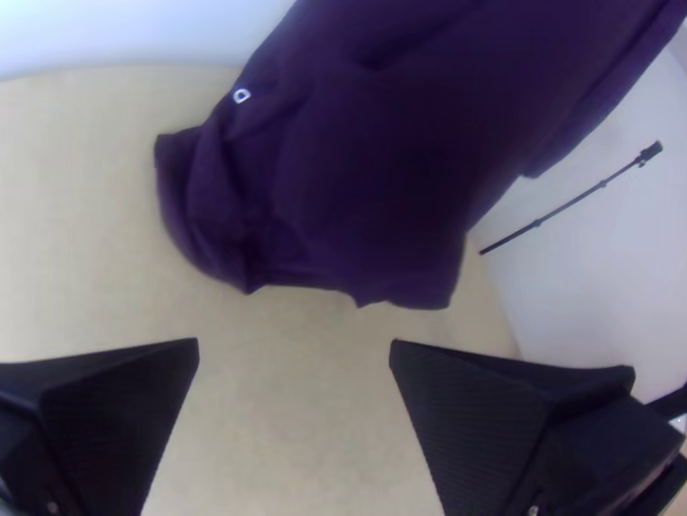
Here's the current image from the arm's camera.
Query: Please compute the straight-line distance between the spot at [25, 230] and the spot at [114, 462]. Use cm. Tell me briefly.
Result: Around 24cm, point to point.
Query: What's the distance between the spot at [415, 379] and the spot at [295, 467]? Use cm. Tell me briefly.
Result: Estimated: 21cm.
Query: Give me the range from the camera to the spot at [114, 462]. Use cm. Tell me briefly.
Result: 5cm, roughly.
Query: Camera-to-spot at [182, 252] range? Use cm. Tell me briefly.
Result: 25cm from the camera.
